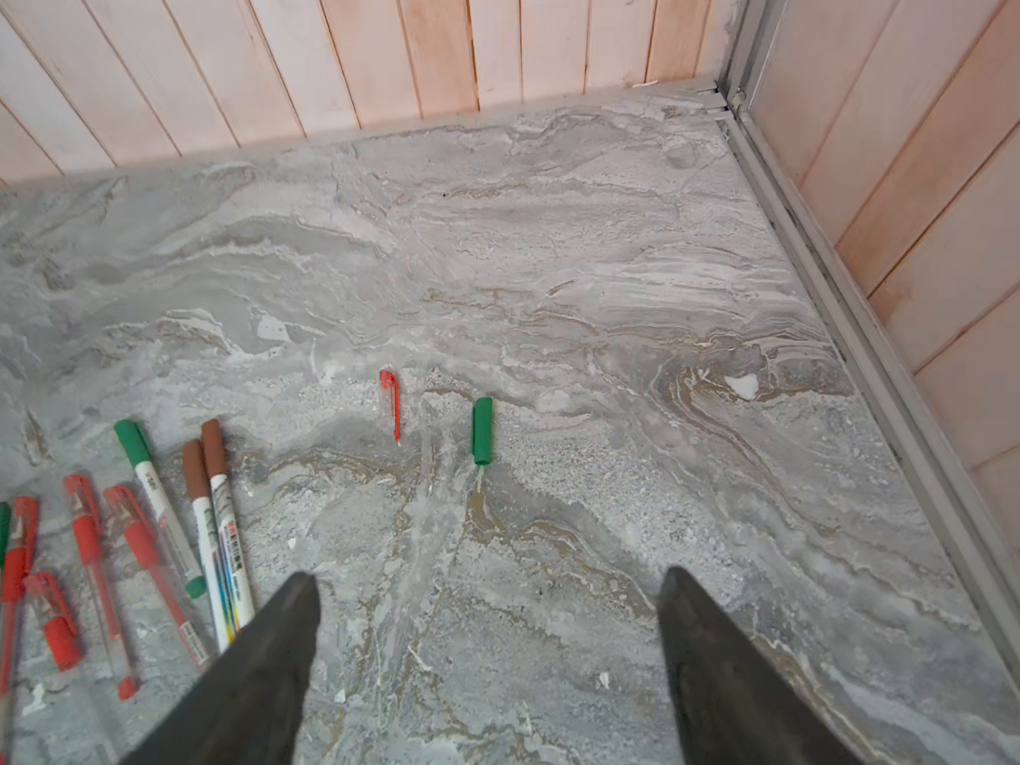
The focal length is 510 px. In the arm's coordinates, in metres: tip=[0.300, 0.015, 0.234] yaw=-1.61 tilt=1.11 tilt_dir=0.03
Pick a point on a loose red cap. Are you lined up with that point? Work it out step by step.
Loose red cap: pixel (393, 402)
Spot straight below the gripper: (533, 671)
Offset right in the image ~ -0.092 m
Offset up in the image ~ 0.153 m
Image right, in the arm's axes = (cos(yaw), sin(yaw)) = (cos(-1.61), sin(-1.61)) = (-0.039, -0.999)
Image up, in the arm's axes = (-sin(yaw), cos(yaw)) = (0.999, -0.039)
Move = offset right * image right + offset up * image up = -0.092 * (-0.039, -0.999) + 0.153 * (0.999, -0.039) = (0.156, 0.086) m
Goal = tip + move = (0.300, 0.015) + (0.156, 0.086) = (0.456, 0.101) m
Distance to move = sqrt(0.156**2 + 0.086**2) = 0.178 m
Lined up (within 0.02 m)? 0.178 >= 0.02, so no
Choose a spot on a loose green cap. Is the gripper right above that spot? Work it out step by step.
Loose green cap: pixel (482, 431)
Spot straight below the gripper: (533, 671)
Offset right in the image ~ -0.026 m
Offset up in the image ~ 0.124 m
Image right, in the arm's axes = (cos(yaw), sin(yaw)) = (cos(-1.61), sin(-1.61)) = (-0.039, -0.999)
Image up, in the arm's axes = (-sin(yaw), cos(yaw)) = (0.999, -0.039)
Move = offset right * image right + offset up * image up = -0.026 * (-0.039, -0.999) + 0.124 * (0.999, -0.039) = (0.125, 0.021) m
Goal = tip + move = (0.300, 0.015) + (0.125, 0.021) = (0.425, 0.036) m
Distance to move = sqrt(0.125**2 + 0.021**2) = 0.127 m
Lined up (within 0.02 m)? 0.127 >= 0.02, so no
